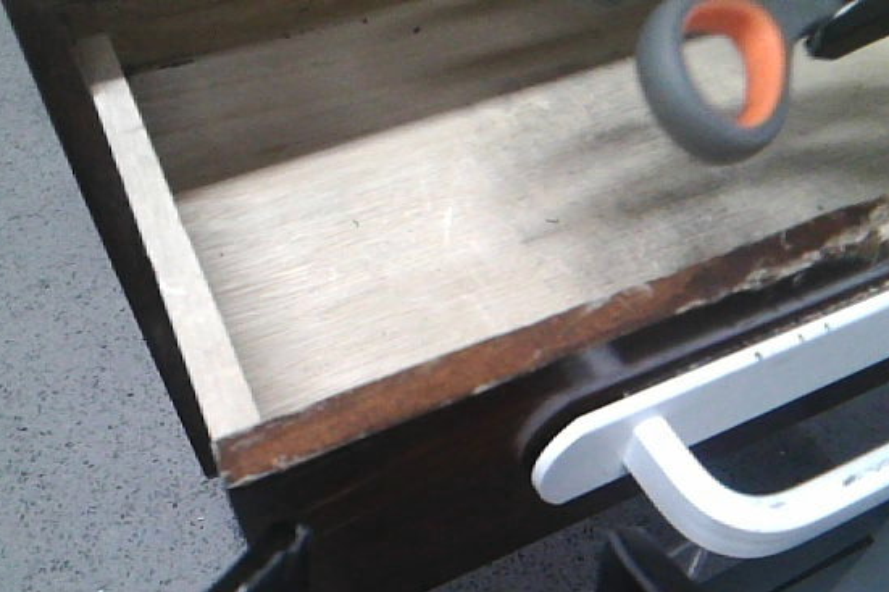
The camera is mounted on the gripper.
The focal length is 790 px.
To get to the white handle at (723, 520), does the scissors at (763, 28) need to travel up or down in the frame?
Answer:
down
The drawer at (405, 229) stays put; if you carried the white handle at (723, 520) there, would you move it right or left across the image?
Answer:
left
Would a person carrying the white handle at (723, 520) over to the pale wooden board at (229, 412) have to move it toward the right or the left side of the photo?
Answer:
left
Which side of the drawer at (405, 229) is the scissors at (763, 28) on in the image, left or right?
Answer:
right
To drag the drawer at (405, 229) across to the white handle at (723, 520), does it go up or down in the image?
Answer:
down
